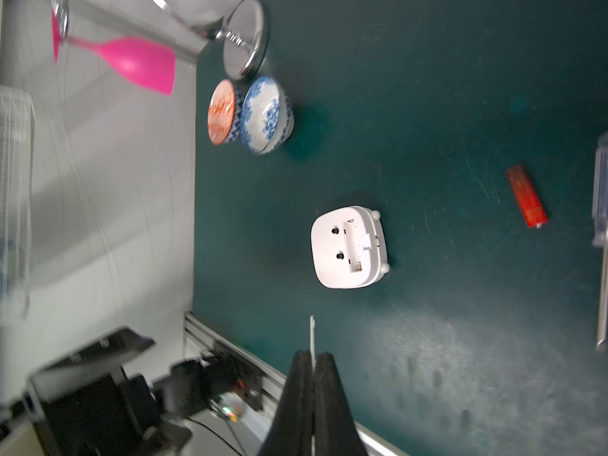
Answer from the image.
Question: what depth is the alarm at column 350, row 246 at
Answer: Approx. 30.4 cm.

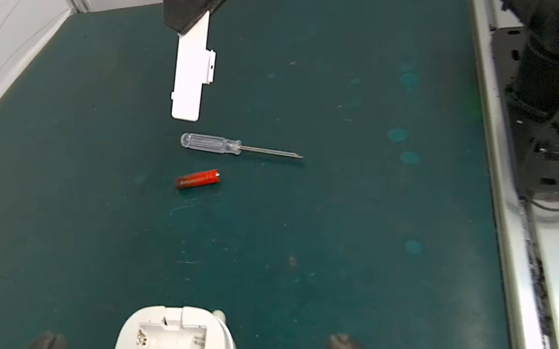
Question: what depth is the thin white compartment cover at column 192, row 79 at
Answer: Approx. 17.7 cm.

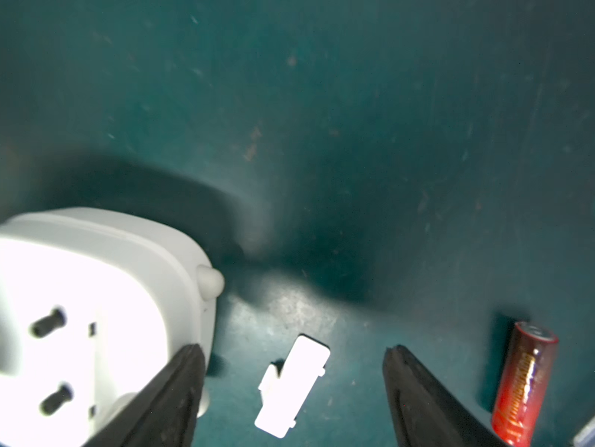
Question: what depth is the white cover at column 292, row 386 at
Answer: Approx. 13.3 cm.

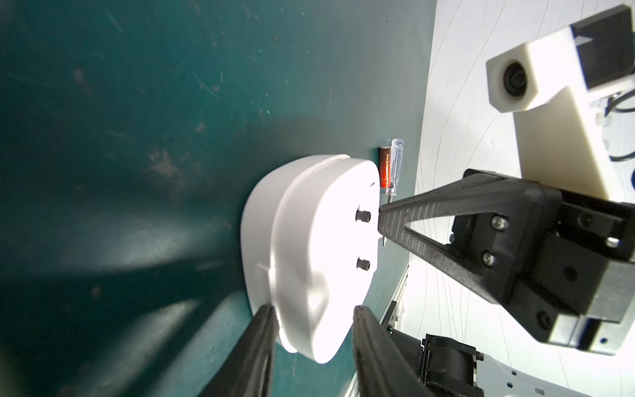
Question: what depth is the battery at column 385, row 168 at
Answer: Approx. 26.9 cm.

